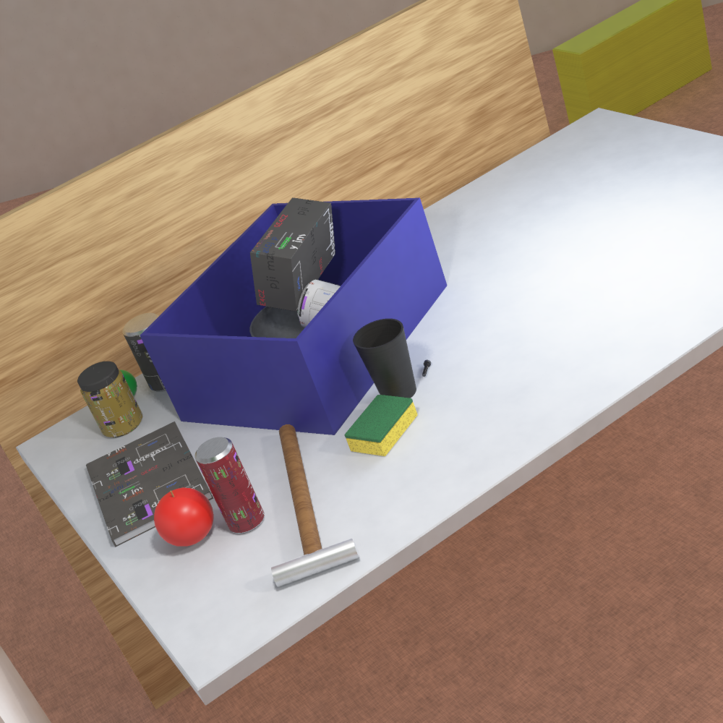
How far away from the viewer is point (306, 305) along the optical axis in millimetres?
1871

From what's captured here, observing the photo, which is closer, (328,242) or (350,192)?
(328,242)

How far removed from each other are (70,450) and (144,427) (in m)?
0.13

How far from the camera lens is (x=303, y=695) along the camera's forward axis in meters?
2.53

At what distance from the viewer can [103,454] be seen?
1933 millimetres

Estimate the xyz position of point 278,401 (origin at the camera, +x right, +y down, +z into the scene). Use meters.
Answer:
(-0.123, 0.060, 1.794)

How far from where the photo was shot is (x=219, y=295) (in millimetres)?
2001

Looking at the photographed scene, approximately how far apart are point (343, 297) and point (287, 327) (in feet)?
0.95

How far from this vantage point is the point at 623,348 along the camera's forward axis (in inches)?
68.39

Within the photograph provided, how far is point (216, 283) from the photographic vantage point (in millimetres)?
1993

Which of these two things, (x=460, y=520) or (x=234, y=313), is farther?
(x=234, y=313)

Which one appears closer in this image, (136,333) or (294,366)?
(294,366)

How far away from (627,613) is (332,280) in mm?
927

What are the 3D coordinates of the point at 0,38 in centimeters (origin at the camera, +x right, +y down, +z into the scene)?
(-157.7, -140.9, 527.6)

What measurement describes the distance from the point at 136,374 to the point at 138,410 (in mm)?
382

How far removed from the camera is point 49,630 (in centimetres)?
296.6

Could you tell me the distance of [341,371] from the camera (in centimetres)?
178.8
